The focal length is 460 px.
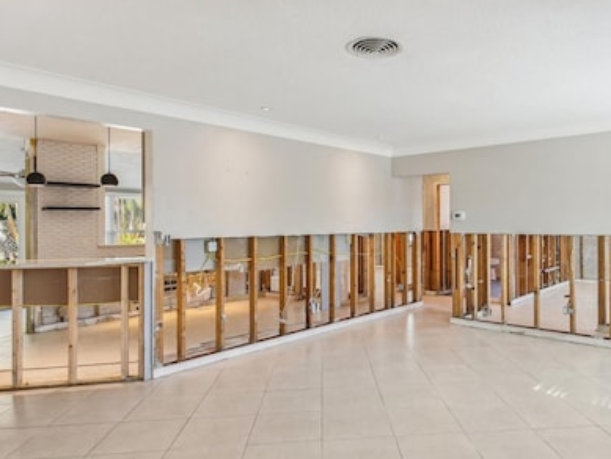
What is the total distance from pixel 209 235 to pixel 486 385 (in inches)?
130

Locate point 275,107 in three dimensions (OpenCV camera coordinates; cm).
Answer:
(-29, -130, 506)

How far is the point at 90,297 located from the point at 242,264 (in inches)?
63.6

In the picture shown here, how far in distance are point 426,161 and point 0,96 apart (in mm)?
5213

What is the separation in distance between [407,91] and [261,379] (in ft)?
10.2

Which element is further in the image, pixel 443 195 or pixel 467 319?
pixel 443 195

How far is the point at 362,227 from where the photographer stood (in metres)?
7.05

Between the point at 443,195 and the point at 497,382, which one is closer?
the point at 497,382

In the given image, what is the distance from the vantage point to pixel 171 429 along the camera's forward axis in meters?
3.51

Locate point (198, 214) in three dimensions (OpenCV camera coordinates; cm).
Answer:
(-112, -16, 522)

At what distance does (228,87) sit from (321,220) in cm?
257

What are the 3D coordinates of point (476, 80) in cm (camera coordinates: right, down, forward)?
(151, -130, 387)

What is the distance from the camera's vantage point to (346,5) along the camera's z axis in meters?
2.65

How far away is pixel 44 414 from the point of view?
399 cm

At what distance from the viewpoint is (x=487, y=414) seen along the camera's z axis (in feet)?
11.0

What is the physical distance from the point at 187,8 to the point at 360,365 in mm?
3593

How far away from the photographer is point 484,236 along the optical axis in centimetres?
639

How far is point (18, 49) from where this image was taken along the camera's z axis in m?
3.70

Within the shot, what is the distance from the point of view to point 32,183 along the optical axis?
6.75 meters

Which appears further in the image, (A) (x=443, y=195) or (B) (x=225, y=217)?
(A) (x=443, y=195)

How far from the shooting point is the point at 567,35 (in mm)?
2843

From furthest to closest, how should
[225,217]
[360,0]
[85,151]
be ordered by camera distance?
[85,151] > [225,217] > [360,0]

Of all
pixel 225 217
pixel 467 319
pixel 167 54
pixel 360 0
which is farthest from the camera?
pixel 467 319
